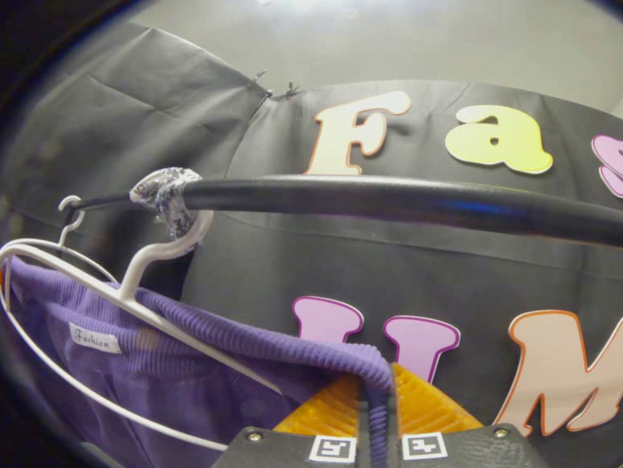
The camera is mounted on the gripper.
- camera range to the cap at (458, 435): Not in view.
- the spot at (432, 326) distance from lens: 0.334 m.
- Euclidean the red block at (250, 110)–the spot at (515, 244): Not found.
